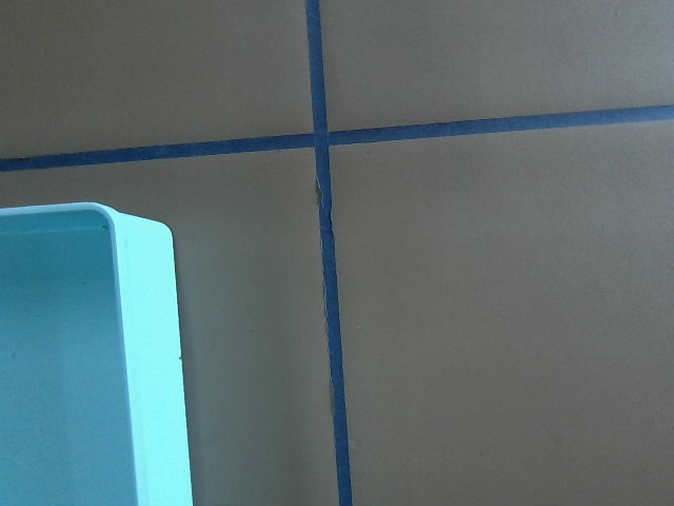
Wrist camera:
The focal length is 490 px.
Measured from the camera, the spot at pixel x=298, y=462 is 378 millimeters away.
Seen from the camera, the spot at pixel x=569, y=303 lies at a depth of 365 millimeters.
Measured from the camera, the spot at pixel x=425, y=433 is 373 millimeters away.
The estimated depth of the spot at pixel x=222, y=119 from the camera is 368 millimeters.
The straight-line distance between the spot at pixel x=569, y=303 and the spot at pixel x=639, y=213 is 84 millimeters.
